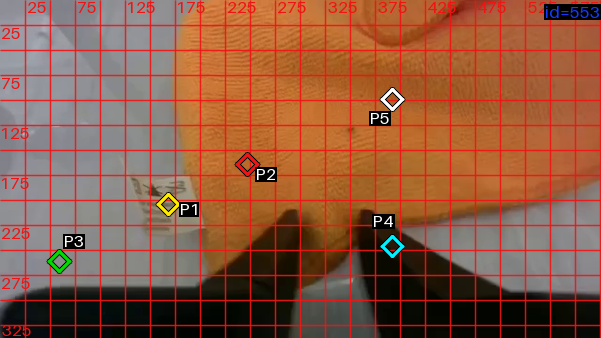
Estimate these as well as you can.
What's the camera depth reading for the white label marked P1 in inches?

As far as I can tell, the white label marked P1 is 4.1 in from the camera.

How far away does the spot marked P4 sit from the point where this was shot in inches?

The z-distance from the camera to the spot marked P4 is 3.0 in.

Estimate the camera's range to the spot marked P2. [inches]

Seen from the camera, the spot marked P2 lies at a depth of 4.5 in.

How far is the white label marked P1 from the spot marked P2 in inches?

The white label marked P1 and the spot marked P2 are 1.2 in apart.

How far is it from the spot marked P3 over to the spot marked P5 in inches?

The real-world distance between the spot marked P3 and the spot marked P5 is approximately 5.1 in.

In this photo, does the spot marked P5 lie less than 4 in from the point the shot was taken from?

No

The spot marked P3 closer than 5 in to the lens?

Yes

